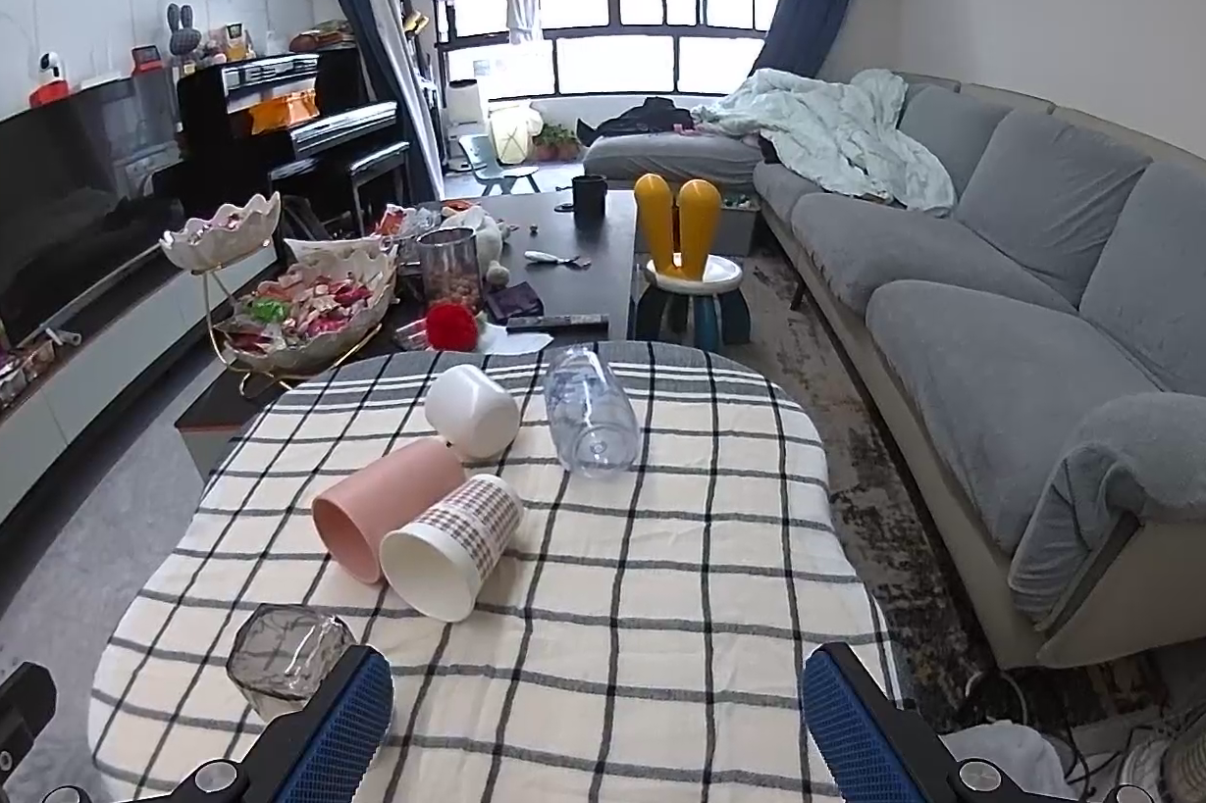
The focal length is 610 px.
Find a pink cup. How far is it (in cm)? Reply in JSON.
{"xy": [383, 495], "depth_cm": 39.8}
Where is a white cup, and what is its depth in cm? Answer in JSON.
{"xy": [470, 407], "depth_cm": 49.0}
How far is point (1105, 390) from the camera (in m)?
0.738
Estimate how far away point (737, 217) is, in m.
2.237
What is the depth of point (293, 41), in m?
2.285
